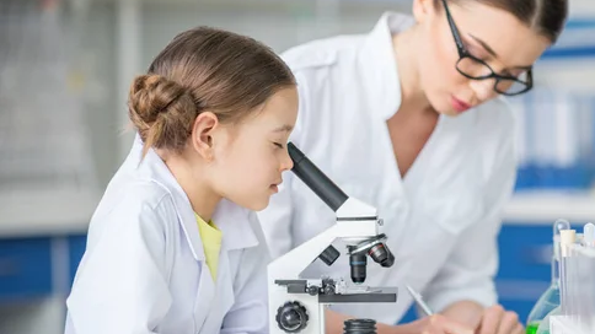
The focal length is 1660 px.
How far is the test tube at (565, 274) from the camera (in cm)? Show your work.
Opposite edges: (568, 229), (567, 314)
True size ≈ 10.9 cm
Size in pixels = sqrt((568 - 567)^2 + (314 - 229)^2) = 85 px
Distance = focal length * true size / size in pixels = 1660 * 10.9 / 85 = 212.9 cm
